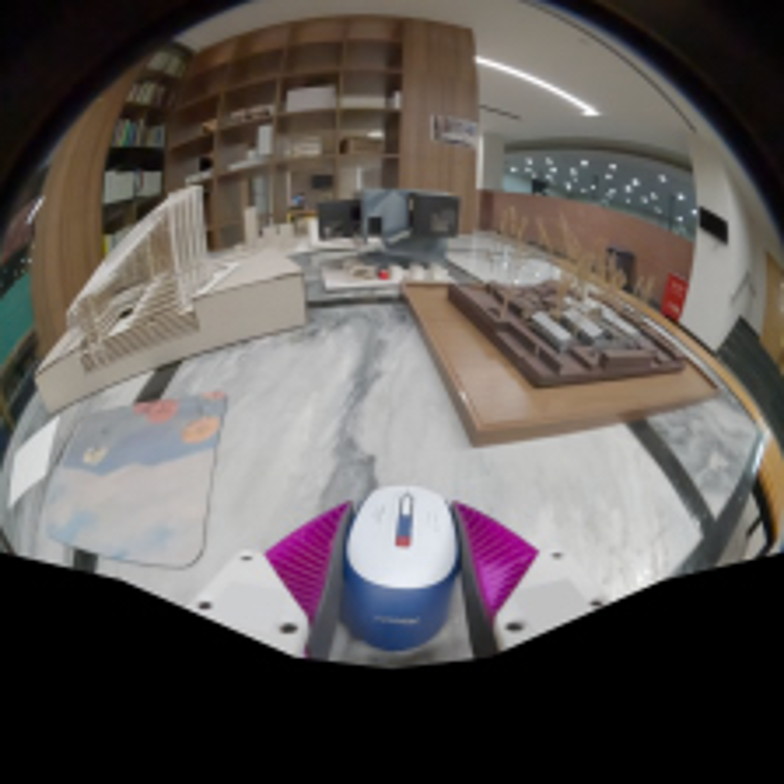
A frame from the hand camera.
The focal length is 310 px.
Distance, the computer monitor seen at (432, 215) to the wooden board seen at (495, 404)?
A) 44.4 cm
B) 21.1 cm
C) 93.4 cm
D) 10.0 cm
A
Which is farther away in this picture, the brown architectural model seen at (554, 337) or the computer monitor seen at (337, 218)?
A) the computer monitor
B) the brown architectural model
A
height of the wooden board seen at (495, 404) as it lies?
2.1 cm.
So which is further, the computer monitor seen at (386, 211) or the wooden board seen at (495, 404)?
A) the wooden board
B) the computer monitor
B
